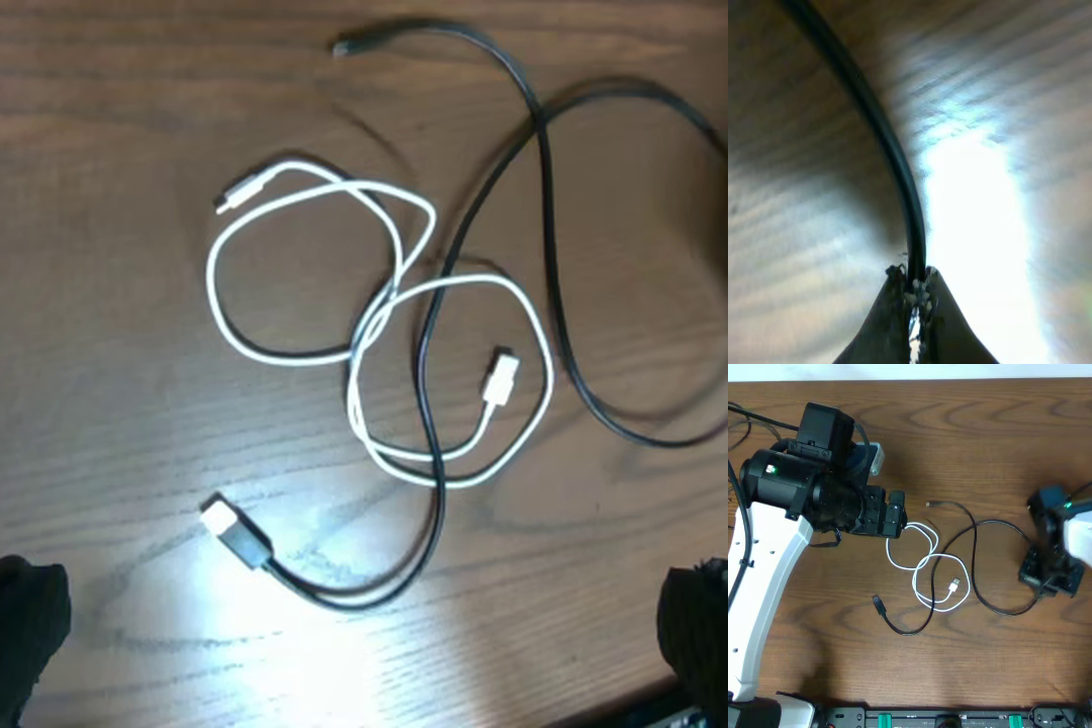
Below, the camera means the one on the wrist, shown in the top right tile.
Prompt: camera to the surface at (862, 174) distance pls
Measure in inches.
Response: 3.4 in

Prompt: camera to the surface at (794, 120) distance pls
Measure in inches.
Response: 3.0 in

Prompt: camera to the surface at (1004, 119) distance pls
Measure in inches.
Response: 3.2 in

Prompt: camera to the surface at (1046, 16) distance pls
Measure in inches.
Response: 2.7 in

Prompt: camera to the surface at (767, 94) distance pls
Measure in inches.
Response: 2.8 in

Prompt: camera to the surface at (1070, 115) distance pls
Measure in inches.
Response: 3.2 in

